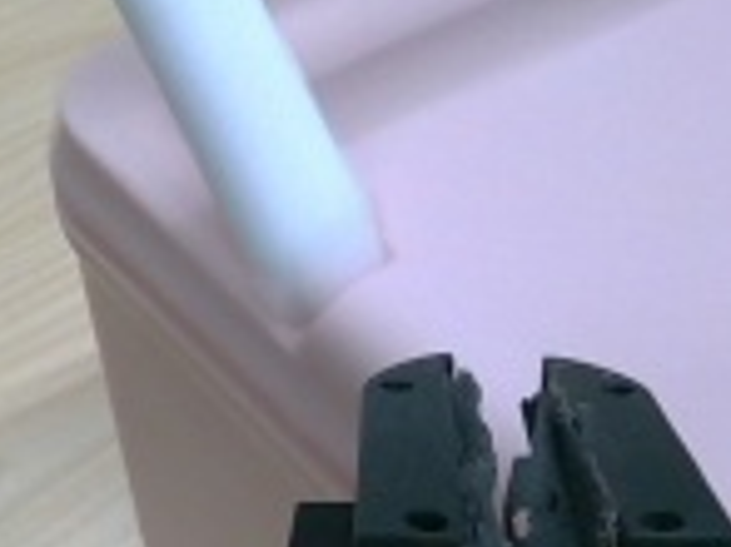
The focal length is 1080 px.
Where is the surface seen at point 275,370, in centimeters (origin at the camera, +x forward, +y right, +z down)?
(16.4, -1.3, 1.5)

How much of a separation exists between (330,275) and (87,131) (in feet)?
0.187

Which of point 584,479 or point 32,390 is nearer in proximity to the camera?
point 584,479

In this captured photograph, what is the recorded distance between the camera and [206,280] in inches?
6.70

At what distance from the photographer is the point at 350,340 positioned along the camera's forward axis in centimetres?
15.3

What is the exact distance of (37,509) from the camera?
0.992 ft

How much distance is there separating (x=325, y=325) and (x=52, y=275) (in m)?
0.239

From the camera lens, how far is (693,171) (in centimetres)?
18.2

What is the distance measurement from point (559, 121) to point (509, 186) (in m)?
0.021

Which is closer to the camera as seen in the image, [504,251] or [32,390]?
[504,251]

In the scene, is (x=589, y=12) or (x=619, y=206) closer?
(x=619, y=206)

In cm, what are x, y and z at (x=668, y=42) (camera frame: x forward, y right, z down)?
(21.0, 5.8, -4.4)

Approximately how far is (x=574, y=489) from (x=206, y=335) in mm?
94

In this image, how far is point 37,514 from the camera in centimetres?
30.1

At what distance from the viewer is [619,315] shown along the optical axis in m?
0.156

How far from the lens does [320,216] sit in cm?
15.5

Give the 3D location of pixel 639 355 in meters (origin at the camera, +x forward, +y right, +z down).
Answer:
(0.148, 0.038, 0.011)

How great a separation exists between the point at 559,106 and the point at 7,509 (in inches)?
7.81

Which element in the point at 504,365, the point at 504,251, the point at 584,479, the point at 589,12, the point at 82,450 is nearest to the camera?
the point at 584,479

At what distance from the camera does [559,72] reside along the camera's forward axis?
0.200 metres

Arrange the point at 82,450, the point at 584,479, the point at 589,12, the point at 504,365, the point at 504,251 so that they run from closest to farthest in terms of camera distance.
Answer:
the point at 584,479
the point at 504,365
the point at 504,251
the point at 589,12
the point at 82,450

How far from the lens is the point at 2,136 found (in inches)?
16.84

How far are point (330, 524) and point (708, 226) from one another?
10.5 centimetres
